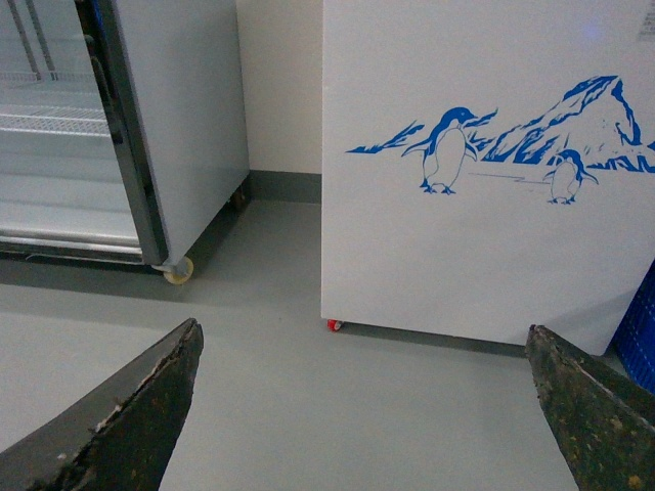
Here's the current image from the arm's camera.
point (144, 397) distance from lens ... 7.4 cm
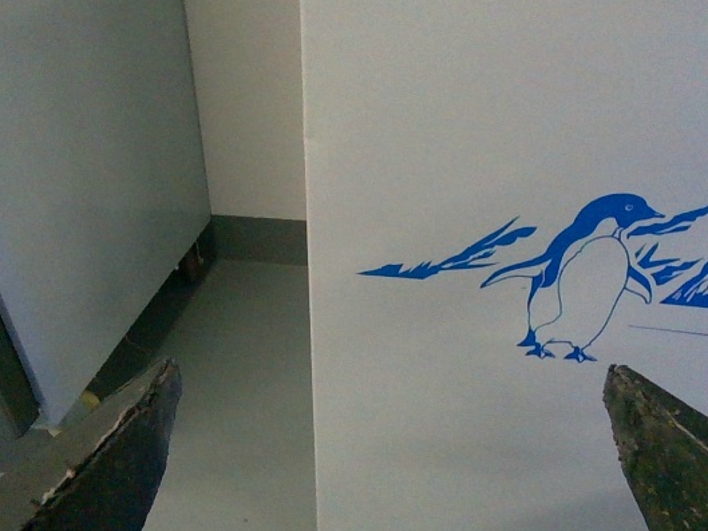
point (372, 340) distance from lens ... 39.7 cm
